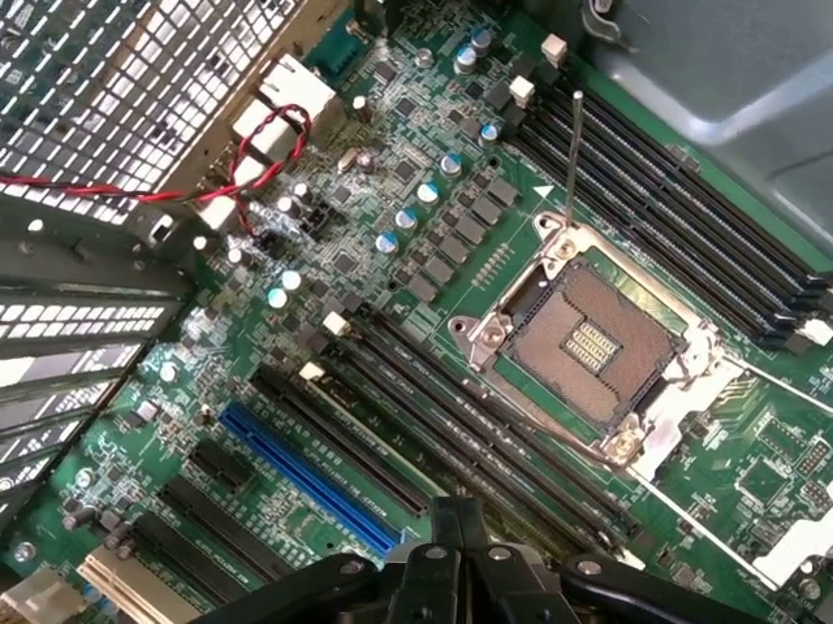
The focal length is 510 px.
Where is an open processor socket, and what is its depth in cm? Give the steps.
Position in the image: (592, 343)
Opposite edges: (514, 282), (679, 421)
Size in pixels = sqrt((679 - 514)**2 + (421 - 282)**2) = 216 px
Real size ~ 8.6 cm
Depth = focal length * real size / size in pixels = 510 * 8.6 / 216 = 20.3 cm
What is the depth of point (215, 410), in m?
0.219
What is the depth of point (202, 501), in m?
0.217
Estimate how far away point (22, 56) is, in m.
0.109
